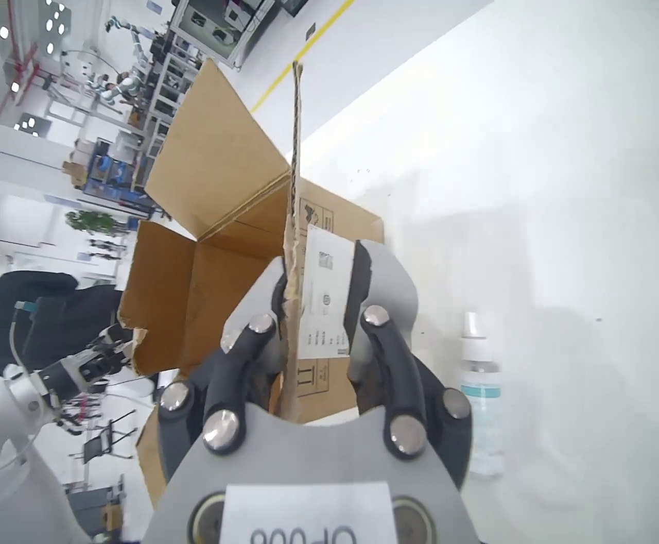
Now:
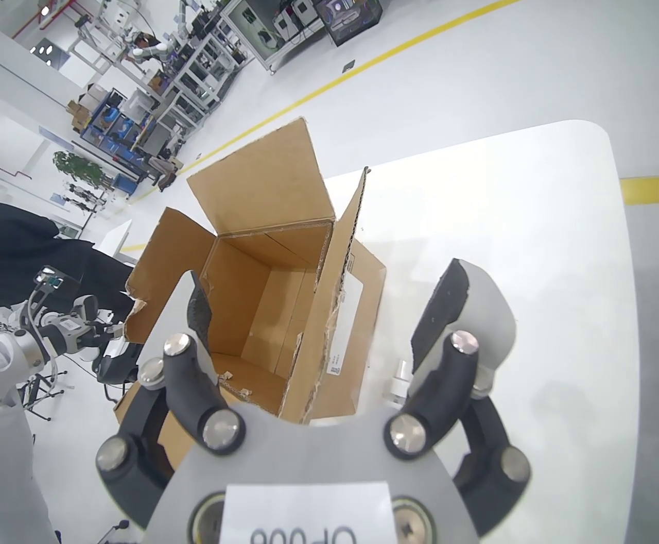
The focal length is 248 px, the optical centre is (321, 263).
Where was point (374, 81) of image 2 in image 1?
[341, 36]
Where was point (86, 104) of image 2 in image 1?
[78, 161]
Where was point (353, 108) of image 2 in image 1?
[328, 71]
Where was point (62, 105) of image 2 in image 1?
[57, 168]
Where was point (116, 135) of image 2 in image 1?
[114, 180]
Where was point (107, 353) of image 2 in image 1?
[161, 384]
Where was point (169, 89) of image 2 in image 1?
[148, 120]
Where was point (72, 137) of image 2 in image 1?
[76, 196]
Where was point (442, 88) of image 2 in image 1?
[416, 13]
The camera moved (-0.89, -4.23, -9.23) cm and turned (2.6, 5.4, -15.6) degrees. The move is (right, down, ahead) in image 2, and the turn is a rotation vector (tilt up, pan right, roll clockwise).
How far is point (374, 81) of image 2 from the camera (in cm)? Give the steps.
In image 1: (341, 36)
Lens distortion: too large to triangulate
Depth by eye ≈ 176.6 cm
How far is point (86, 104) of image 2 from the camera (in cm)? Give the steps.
In image 1: (78, 161)
Lens distortion: too large to triangulate
Depth by eye ≈ 425.7 cm
